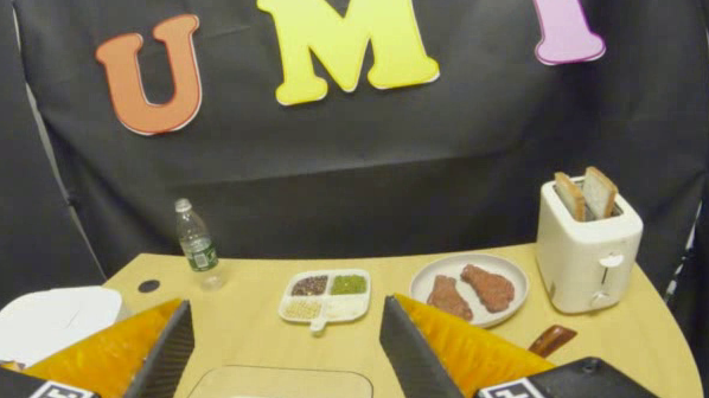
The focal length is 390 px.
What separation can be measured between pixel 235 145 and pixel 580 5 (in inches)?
34.42

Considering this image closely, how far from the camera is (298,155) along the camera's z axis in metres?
0.82

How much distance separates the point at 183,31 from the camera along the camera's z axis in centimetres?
73.4

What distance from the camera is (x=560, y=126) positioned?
0.72 metres

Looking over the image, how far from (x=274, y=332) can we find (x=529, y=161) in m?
0.63

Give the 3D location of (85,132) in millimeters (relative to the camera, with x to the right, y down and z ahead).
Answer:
(-723, -193, 826)

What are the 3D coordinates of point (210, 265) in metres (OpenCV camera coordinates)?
(-0.283, 0.159, 0.714)

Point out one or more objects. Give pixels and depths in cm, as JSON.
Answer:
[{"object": "light wooden table", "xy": [255, 327], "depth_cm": 61.3}]

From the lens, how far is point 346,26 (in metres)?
0.71

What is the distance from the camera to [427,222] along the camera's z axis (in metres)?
0.84

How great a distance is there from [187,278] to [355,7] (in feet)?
2.53

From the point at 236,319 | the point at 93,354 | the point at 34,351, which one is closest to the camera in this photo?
the point at 93,354

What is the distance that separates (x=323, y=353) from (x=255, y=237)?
0.44 meters

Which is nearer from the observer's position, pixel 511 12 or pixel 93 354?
pixel 93 354

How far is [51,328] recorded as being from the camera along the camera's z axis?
14.19 inches

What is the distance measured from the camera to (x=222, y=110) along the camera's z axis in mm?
802

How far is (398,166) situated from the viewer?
2.621ft

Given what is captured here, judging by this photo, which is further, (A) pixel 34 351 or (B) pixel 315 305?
(B) pixel 315 305
